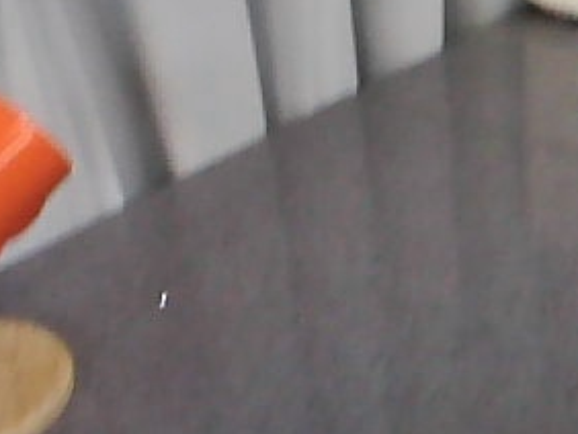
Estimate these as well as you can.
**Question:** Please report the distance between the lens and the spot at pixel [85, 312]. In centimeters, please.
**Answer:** The camera sees the spot at pixel [85, 312] at a depth of 62.4 cm.

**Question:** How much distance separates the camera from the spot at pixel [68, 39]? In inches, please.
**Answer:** The distance between the lens and the spot at pixel [68, 39] is 26.0 in.

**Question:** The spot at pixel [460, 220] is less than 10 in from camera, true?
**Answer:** No

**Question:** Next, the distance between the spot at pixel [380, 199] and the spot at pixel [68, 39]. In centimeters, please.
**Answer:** In the real scene, the spot at pixel [380, 199] and the spot at pixel [68, 39] are separated by 22.9 cm, point to point.

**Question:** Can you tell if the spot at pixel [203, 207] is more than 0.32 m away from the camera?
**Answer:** Yes

